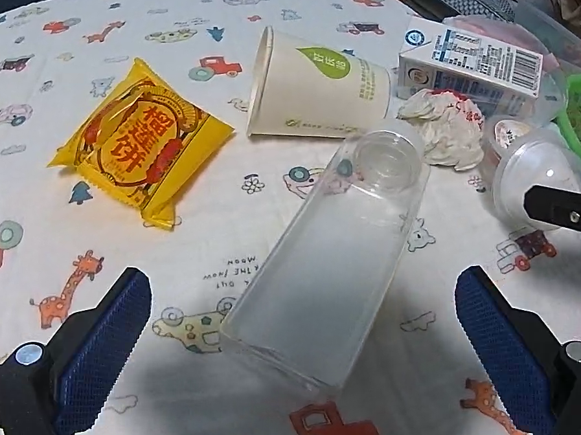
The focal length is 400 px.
Prompt: If this image were shown on a transparent display and viewed from its front, is the yellow snack packet at x=140, y=142 to the left or right of the crumpled wrapper at x=444, y=129?
Response: left

Prompt: In standard image pixel coordinates, would the check x(the paper cup at x=314, y=93) > x(the crumpled wrapper at x=444, y=129) pass?
Response: no

Prompt: If a robot misplaced the yellow snack packet at x=140, y=142 onto the paper cup at x=314, y=93's location, which direction in the image fixes it, left or right?
Response: left

Prompt: If the milk carton at x=475, y=68 swapped spots with whatever lies at the centre of the frame, would the milk carton at x=475, y=68 head left or right?
Response: left

